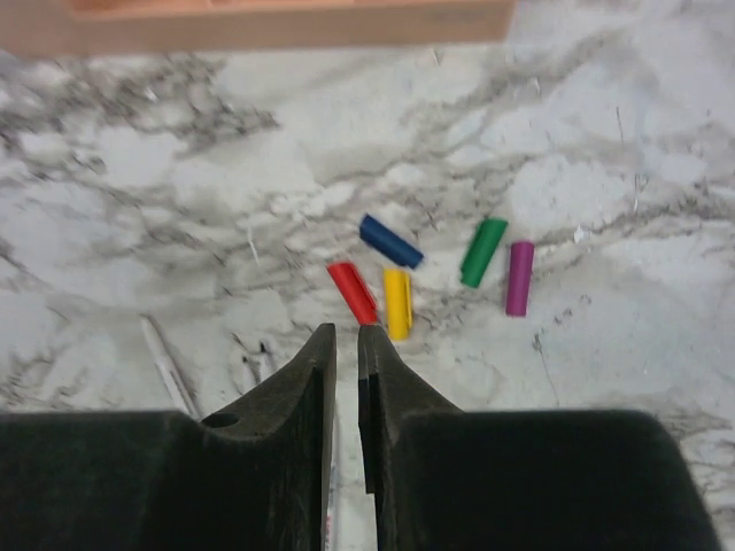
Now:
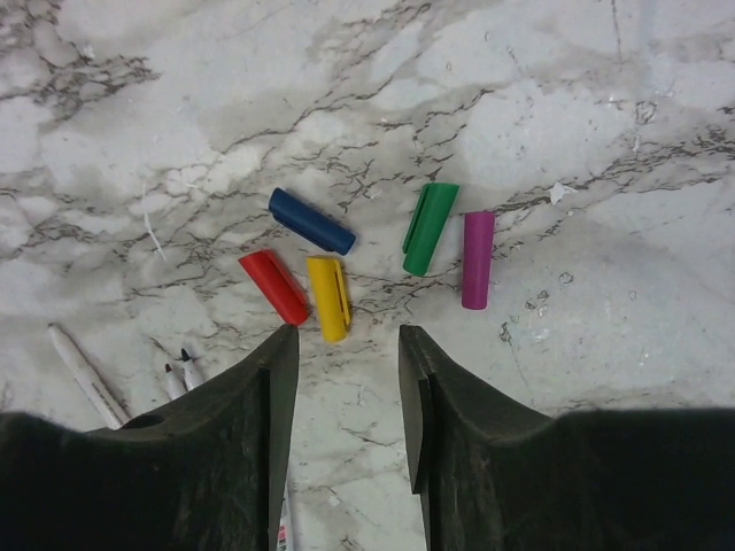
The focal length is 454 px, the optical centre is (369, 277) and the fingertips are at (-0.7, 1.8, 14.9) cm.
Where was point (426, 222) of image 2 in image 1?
[480, 249]
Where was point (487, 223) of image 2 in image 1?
[529, 250]
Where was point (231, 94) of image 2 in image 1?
[337, 144]
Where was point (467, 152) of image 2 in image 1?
[513, 199]
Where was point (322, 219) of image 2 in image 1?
[398, 240]
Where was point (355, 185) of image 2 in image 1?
[426, 218]
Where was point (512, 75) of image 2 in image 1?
[548, 149]
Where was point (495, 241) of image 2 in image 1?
[533, 266]
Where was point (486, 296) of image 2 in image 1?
[525, 309]
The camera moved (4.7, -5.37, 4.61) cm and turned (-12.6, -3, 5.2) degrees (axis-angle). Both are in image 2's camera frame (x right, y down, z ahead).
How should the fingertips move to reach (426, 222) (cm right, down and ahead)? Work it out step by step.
In image 1: (480, 249)
Lens distortion: small
Without the rotation = (480, 249) rotated by (12.6, 3, -5.2) degrees = (503, 133)
Shift in y = 133 - 222 = -89 px
Pixels from centre = 133 - 277 = -144 px
Depth = (focal length · move down - pixels from centre · move ahead) / shift = (454 · (-5.37) - (-144) · 4.61) / (-89) = (-2437.98 - (-663.84)) / (-89) = -1774.14 / (-89) = 19.9 cm
Right of the camera = (x - centre x) · depth / focal length = (426 - 369) · 19.9 / 454 = 2.5 cm
Down from the camera = (y - centre y) · depth / focal length = (222 - 277) · 19.9 / 454 = -2.4 cm
Offset = (right, down, depth) - fingertips = (2.5, -2.4, 19.9) - (-0.7, 1.8, 14.9) = (3.2, -4.2, 5.0) cm
If I closed now, would that point be between the fingertips? no
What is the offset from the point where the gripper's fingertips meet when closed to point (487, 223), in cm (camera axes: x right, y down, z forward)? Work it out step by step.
In image 1: (529, 250)
Lens distortion: small
Without the rotation = (529, 250) rotated by (12.6, 3, -5.2) degrees = (556, 128)
Shift in y = 128 - 223 = -95 px
Pixels from centre = 128 - 277 = -149 px
Depth = (focal length · move down - pixels from centre · move ahead) / shift = (454 · (-5.37) - (-149) · 4.61) / (-95) = (-2437.98 - (-686.89)) / (-95) = -1751.09 / (-95) = 18.4 cm
Right of the camera = (x - centre x) · depth / focal length = (487 - 369) · 18.4 / 454 = 4.8 cm
Down from the camera = (y - centre y) · depth / focal length = (223 - 277) · 18.4 / 454 = -2.2 cm
Offset = (right, down, depth) - fingertips = (4.8, -2.2, 18.4) - (-0.7, 1.8, 14.9) = (5.5, -4.0, 3.5) cm
If I closed now, would that point be between the fingertips? no
